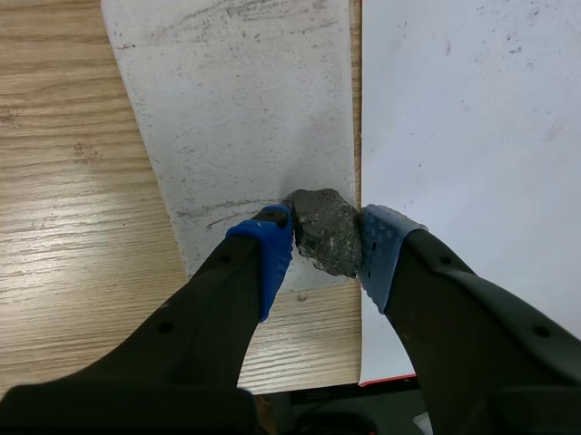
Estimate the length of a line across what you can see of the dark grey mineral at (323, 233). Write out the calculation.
Real size: about 2.2 cm
Edge pixels: (295, 236), (359, 231)
Apparent size = sqrt((359 - 295)^2 + (236 - 231)^2) = 64 px
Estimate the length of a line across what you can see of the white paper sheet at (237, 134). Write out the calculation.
Real size: about 5.8 cm
Edge pixels: (143, 137), (352, 131)
Apparent size = sqrt((352 - 143)^2 + (137 - 131)^2) = 209 px
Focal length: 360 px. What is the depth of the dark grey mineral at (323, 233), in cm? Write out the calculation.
Distance = focal length * real size / apparent size = 360 * 2.2 / 64 = 12.4 cm
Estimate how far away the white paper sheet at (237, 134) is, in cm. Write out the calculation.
Distance = focal length * real size / apparent size = 360 * 5.8 / 209 = 10.0 cm
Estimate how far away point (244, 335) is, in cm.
10.3
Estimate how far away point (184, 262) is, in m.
0.119
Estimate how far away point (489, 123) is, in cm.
11.5
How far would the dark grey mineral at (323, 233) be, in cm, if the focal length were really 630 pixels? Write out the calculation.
Distance = focal length * real size / apparent size = 630 * 2.2 / 64 = 21.7 cm
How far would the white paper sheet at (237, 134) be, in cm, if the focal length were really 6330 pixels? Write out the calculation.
Distance = focal length * real size / apparent size = 6330 * 5.8 / 209 = 175.7 cm
